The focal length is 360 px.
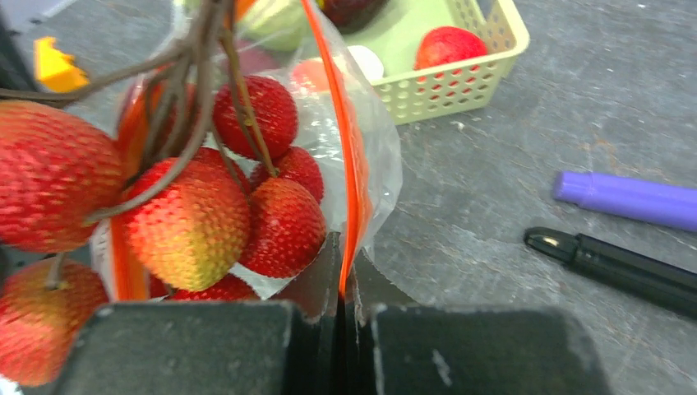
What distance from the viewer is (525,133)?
34.0 cm

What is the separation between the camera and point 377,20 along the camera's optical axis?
0.41 m

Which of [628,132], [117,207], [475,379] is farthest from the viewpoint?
[628,132]

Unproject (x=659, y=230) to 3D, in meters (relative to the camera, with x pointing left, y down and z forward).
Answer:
(-0.262, 0.026, 0.295)

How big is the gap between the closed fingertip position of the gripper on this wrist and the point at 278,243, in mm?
35

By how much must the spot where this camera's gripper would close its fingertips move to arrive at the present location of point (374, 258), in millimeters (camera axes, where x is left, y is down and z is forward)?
(-26, 36, 161)

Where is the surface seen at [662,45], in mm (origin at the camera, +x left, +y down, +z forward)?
(-323, -156, 360)

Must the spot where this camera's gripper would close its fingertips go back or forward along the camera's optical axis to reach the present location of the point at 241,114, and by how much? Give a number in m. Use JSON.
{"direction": "back", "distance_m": 0.018}

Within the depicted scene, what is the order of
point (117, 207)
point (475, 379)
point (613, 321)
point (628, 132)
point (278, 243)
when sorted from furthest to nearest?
point (628, 132)
point (613, 321)
point (278, 243)
point (117, 207)
point (475, 379)

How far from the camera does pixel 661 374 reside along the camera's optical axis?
25.9 cm

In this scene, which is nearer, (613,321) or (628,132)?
(613,321)

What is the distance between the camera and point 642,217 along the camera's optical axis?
0.28 m

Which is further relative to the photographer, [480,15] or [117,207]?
[480,15]

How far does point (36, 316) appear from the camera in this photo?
10.6 cm

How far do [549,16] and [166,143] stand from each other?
43.4 cm

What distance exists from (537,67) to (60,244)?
0.42m

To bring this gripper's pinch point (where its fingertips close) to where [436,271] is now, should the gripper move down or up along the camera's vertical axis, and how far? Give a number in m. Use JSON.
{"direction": "down", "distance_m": 0.046}

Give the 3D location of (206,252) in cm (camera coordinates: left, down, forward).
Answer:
(4.0, 1.5, 10.1)

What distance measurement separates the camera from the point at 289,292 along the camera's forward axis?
0.279ft

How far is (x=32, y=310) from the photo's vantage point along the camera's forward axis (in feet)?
0.35

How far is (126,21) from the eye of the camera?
459 millimetres

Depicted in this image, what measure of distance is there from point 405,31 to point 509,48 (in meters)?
0.14

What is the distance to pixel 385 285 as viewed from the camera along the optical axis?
0.09 metres

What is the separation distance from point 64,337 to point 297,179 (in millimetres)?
95

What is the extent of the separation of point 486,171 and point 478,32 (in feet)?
0.45

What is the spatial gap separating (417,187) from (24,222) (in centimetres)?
28.7

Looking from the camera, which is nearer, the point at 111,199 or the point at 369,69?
the point at 111,199
